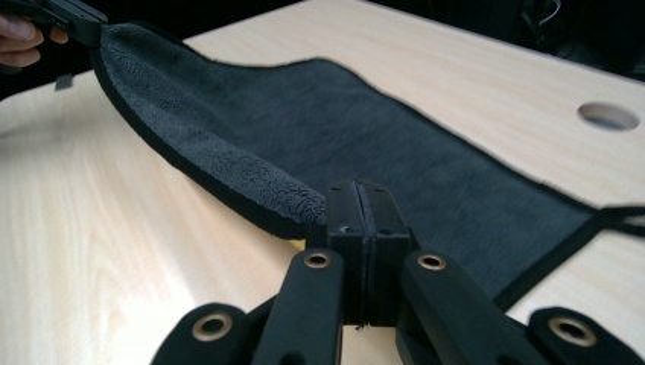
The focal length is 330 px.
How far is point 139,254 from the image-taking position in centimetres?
25.1

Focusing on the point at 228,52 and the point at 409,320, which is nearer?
the point at 409,320

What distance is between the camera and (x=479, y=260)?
221 millimetres

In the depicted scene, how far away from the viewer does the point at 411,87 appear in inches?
14.89

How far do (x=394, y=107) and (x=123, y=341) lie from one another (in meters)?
0.308

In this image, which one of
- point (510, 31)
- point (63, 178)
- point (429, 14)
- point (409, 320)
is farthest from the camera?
point (429, 14)

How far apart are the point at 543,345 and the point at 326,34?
519mm

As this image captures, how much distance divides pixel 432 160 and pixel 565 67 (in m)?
0.234

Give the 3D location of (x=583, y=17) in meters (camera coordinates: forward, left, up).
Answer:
(1.576, -1.260, 0.798)

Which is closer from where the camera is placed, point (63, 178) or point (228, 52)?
point (63, 178)

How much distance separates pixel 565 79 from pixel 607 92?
41 mm

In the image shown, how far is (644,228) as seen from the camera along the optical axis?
0.744 ft

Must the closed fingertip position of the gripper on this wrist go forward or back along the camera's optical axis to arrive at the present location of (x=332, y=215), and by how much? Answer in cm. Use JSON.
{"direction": "back", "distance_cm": 2.4}

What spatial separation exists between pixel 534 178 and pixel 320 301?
0.273 meters

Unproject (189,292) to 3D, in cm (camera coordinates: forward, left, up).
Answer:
(22.6, 9.0, -7.5)

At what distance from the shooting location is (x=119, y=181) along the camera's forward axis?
12.28 inches

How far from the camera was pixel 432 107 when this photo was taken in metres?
0.348

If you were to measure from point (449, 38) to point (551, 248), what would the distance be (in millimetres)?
341

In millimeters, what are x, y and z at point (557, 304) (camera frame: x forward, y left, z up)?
(198, -143, -74)

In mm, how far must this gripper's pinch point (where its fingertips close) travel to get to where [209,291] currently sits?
156

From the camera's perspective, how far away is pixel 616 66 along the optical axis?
4.566 ft

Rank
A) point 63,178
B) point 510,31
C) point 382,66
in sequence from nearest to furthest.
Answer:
point 63,178
point 382,66
point 510,31

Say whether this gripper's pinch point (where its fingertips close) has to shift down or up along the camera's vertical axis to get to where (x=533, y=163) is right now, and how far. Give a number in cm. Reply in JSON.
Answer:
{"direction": "up", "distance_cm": 2.5}

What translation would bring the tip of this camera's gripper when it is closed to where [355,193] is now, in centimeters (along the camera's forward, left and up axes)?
(-0.6, -0.2, 0.5)

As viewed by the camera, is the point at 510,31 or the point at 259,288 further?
the point at 510,31

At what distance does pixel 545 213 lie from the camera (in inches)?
9.56

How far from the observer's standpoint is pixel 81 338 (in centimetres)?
21.0
